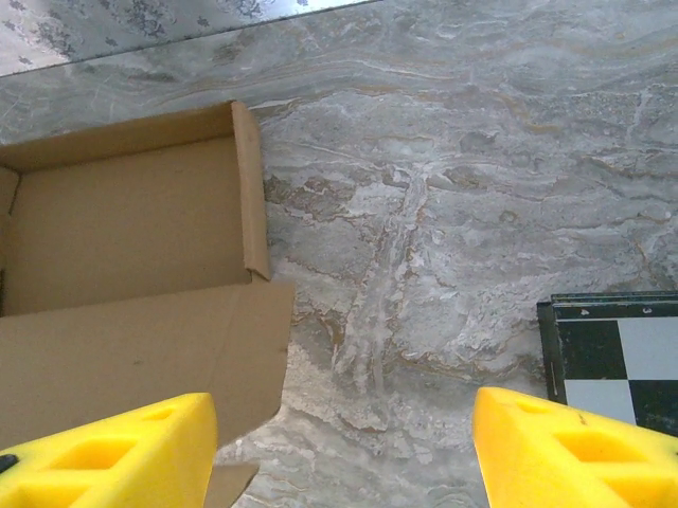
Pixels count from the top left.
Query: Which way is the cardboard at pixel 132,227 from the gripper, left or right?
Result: Left
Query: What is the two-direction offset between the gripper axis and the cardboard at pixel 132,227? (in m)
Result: Left 0.205 metres; down 0.077 metres
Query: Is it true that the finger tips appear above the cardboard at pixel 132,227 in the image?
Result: No
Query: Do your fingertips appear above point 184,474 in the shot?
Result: Yes
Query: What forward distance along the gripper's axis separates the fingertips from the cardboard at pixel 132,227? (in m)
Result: 0.312 metres
